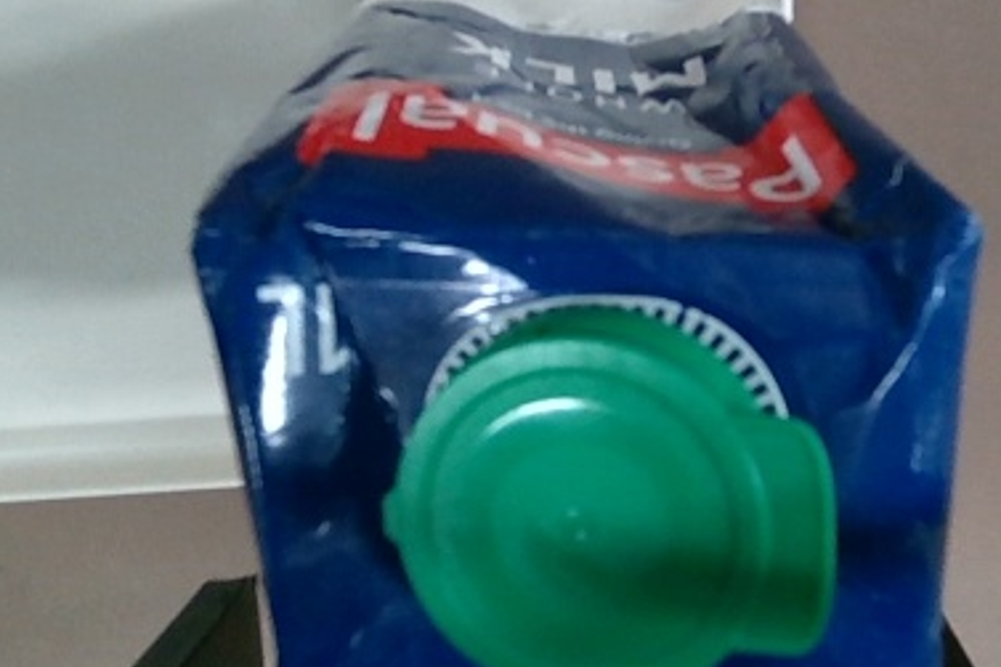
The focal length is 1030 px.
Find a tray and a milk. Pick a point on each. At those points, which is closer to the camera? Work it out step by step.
Tray: at (176, 54), depth ≈ 27.0 cm
Milk: at (574, 267), depth ≈ 8.2 cm
Compare the depths: 8.2 < 27.0
Closer: milk
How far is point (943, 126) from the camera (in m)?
0.296
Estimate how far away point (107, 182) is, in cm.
28.4
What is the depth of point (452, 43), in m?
0.128
